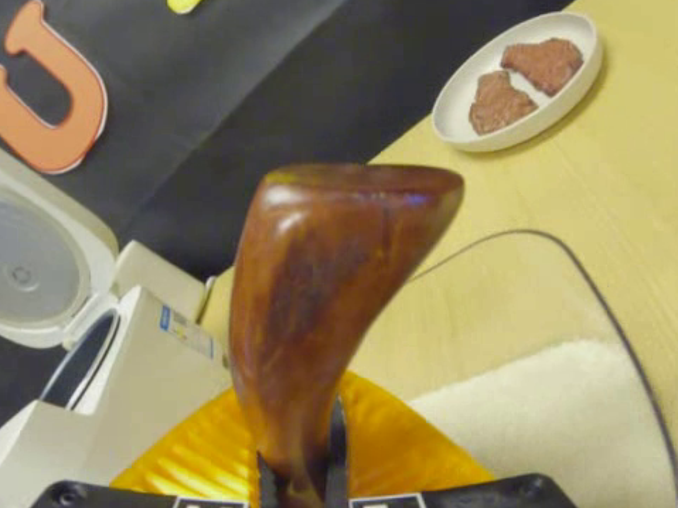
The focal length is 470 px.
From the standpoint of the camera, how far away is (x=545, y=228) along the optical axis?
0.978 ft

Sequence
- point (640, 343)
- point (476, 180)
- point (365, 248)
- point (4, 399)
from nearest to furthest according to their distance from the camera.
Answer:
point (365, 248) → point (640, 343) → point (476, 180) → point (4, 399)

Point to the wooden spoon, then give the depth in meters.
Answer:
(319, 299), 0.073 meters

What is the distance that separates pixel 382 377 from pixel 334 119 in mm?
481

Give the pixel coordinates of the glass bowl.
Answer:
(620, 360)

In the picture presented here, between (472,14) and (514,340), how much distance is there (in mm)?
521

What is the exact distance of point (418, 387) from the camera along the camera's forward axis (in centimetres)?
28.7

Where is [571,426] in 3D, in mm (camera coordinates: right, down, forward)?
(113, 98, 186)

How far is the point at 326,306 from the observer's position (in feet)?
0.244

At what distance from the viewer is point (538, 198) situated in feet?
1.060

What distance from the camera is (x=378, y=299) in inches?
3.01

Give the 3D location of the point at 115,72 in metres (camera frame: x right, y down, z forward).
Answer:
(-0.377, -0.341, 0.650)

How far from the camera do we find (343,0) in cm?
54.6

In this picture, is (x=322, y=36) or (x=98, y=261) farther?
(x=322, y=36)

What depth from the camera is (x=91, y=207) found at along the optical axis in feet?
2.597

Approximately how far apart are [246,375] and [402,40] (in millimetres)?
620

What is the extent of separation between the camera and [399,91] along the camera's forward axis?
0.624 m

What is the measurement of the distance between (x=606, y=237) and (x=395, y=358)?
0.572 ft
